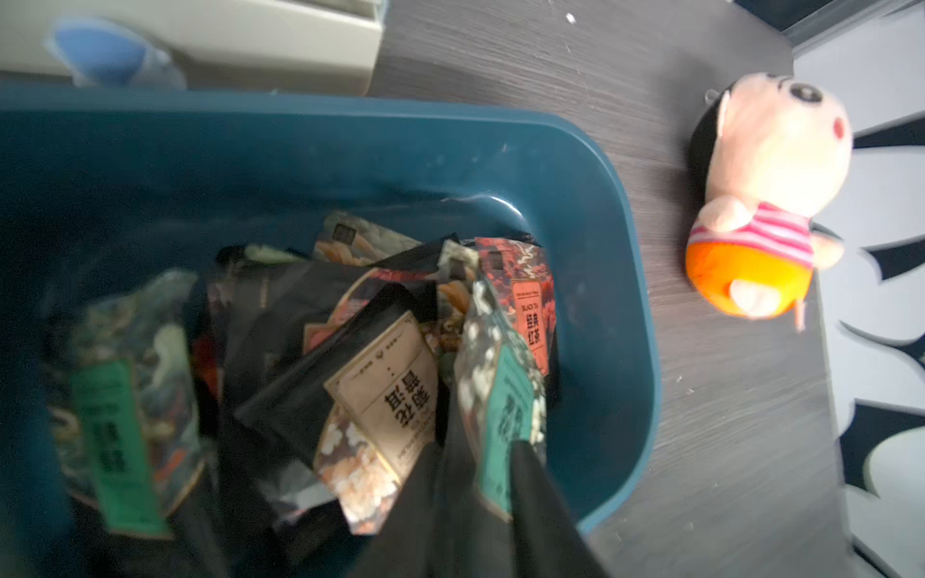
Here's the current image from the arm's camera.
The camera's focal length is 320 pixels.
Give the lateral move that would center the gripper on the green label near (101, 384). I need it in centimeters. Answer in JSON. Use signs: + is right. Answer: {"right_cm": -10.0}
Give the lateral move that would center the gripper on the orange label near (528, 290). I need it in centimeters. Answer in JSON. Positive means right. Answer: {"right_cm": 2.9}
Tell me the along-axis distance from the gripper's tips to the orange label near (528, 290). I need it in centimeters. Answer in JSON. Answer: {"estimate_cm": 7.7}
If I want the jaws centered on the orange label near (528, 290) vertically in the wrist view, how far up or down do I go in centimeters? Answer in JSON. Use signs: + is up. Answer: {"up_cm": 1.2}
